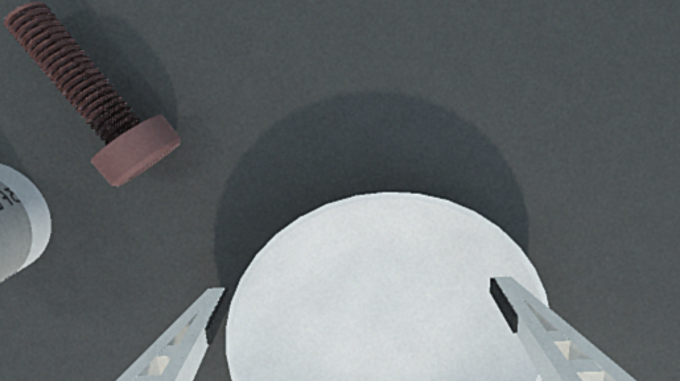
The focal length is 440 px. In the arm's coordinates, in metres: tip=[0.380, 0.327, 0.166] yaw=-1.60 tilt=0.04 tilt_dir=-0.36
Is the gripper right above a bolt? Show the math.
Bolt: at (91, 96)
Spot straight below the gripper: (350, 176)
Gap right in the picture ≈ -0.114 m
Gap up in the picture ≈ 0.050 m
Picture right, in the arm's axes = (cos(yaw), sin(yaw)) = (cos(-1.60), sin(-1.60)) = (-0.029, -1.000)
Picture up, in the arm's axes = (-sin(yaw), cos(yaw)) = (1.000, -0.029)
Move = gap right × picture right + gap up × picture up = -0.114 × (-0.029, -1.000) + 0.050 × (1.000, -0.029) = (0.053, 0.113) m
Target = tip + move = (0.380, 0.327) + (0.053, 0.113) = (0.433, 0.440) m
Length of the move = √(0.053² + 0.113²) = 0.125 m
Lined up (within 0.02 m)? 0.125 ≥ 0.02, so no
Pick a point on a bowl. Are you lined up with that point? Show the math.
Bowl: at (382, 336)
Spot straight below the gripper: (350, 176)
Gap right in the picture ≈ 0.013 m
Gap up in the picture ≈ -0.094 m
Picture right, in the arm's axes = (cos(yaw), sin(yaw)) = (cos(-1.60), sin(-1.60)) = (-0.029, -1.000)
Picture up, in the arm's axes = (-sin(yaw), cos(yaw)) = (1.000, -0.029)
Move = gap right × picture right + gap up × picture up = 0.013 × (-0.029, -1.000) + (-0.094) × (1.000, -0.029) = (-0.094, -0.010) m
Target = tip + move = (0.380, 0.327) + (-0.094, -0.010) = (0.286, 0.317) m
Length of the move = √((-0.094)² + (-0.010)²) = 0.095 m
Lined up (within 0.02 m)? 0.095 ≥ 0.02, so no
